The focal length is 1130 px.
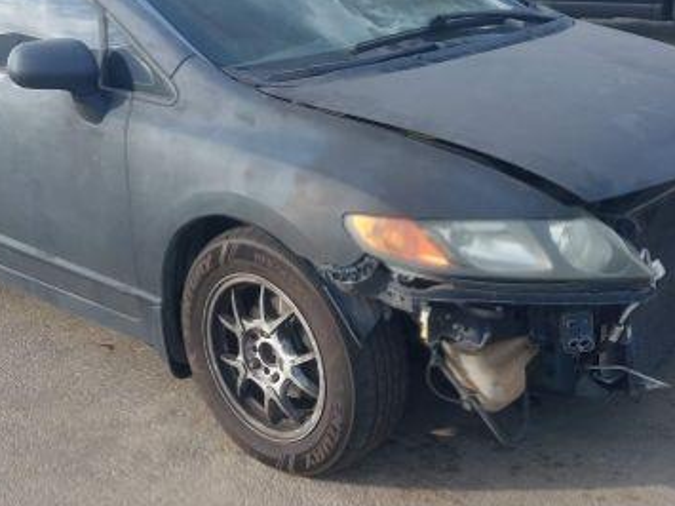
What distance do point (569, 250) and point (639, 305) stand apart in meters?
0.35

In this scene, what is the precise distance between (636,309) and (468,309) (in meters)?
0.54

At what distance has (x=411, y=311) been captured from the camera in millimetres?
2989

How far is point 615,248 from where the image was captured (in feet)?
9.88

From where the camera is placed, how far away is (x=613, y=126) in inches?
129

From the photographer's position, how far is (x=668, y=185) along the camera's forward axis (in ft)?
10.7

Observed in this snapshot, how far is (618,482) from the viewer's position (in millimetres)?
3328

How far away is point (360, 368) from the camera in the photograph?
10.3ft

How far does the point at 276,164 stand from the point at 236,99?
317mm

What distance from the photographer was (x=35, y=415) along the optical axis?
398 cm

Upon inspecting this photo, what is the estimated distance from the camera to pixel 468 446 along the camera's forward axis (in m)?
3.57

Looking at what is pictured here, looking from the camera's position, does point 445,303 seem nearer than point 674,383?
Yes

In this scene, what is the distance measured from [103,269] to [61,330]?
970 millimetres

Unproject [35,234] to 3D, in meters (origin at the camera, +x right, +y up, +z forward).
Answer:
(-1.12, 0.07, 4.14)

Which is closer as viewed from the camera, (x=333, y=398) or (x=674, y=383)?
(x=333, y=398)

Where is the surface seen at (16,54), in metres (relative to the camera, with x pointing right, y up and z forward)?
(-1.04, 0.64, 3.58)

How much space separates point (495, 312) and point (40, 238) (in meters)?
1.88

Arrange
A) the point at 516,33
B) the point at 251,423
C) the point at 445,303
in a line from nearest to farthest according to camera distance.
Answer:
the point at 445,303
the point at 251,423
the point at 516,33

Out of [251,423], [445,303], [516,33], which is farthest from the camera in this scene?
[516,33]

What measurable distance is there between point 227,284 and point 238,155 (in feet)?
1.31

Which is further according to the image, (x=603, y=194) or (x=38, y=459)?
(x=38, y=459)

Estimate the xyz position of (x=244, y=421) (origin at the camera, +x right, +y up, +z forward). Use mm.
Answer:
(-292, -525, 3535)

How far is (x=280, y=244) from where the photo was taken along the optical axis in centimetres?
321
